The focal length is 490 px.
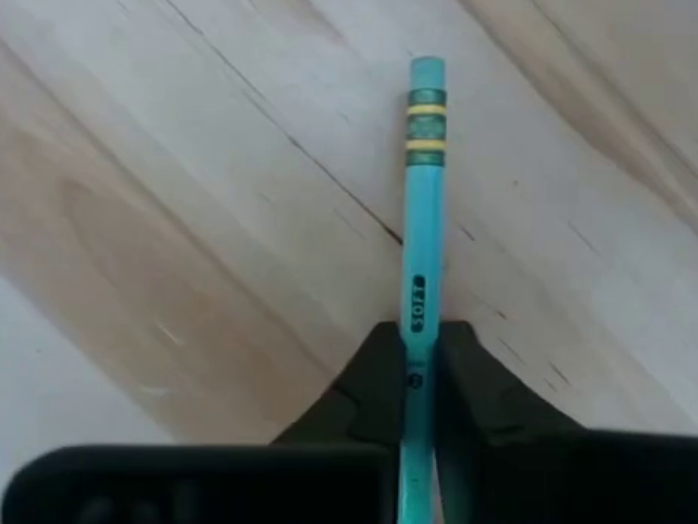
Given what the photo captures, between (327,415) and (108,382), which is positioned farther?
(108,382)

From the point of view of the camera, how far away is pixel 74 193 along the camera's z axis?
9.5 centimetres

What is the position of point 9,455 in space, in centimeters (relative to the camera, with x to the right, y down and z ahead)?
(-6.9, 4.0, 10.0)

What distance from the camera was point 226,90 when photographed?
95 mm

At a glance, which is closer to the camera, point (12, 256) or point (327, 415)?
point (327, 415)

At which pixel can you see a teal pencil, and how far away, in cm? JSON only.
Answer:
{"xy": [418, 199], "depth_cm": 8.9}

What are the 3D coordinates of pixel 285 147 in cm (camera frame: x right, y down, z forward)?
(-1.2, -2.2, 9.6)

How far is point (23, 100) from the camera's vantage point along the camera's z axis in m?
0.093

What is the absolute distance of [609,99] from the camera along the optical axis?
3.86 inches

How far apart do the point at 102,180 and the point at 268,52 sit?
4.1cm

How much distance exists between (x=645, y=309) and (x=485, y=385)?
2.02 inches

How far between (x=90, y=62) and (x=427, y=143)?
66 millimetres

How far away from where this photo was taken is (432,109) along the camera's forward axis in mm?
88

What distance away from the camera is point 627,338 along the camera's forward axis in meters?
0.103

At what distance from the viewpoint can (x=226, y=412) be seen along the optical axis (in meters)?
0.101

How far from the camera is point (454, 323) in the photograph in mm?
100

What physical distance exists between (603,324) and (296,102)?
7.8 cm
